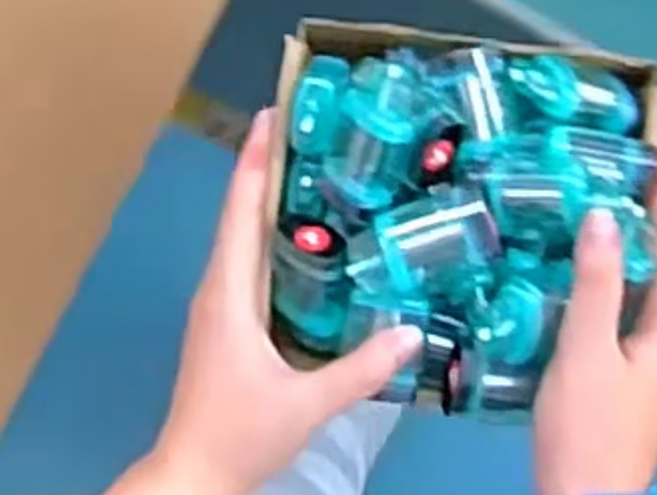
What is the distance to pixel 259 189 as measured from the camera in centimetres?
48.0

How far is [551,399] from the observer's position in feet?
1.481

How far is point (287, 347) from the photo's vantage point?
510 mm

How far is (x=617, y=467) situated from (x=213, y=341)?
165mm

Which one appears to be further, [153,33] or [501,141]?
[153,33]

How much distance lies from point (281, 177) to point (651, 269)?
155 mm

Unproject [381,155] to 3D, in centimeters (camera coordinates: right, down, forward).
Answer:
(2.1, -3.6, 45.4)

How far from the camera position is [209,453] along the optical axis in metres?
0.460

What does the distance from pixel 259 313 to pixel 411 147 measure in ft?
0.302

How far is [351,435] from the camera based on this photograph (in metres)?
0.977

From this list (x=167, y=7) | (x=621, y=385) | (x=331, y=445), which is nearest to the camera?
(x=621, y=385)

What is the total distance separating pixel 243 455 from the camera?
0.460 metres

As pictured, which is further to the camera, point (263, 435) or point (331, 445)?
point (331, 445)

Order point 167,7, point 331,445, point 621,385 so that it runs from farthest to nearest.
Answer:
point 331,445, point 167,7, point 621,385

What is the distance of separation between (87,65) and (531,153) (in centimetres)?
29.6

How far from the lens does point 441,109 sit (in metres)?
0.459

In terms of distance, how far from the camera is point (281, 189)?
0.488 m

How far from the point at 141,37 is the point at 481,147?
27.9cm

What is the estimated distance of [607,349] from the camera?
445 millimetres

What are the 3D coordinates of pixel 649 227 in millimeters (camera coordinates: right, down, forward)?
(126, -8, 455)

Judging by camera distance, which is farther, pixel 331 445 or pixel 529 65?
pixel 331 445

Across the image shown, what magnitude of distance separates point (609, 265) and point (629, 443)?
0.069 meters

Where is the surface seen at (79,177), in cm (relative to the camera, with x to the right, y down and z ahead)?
(-14.5, -4.1, 67.7)
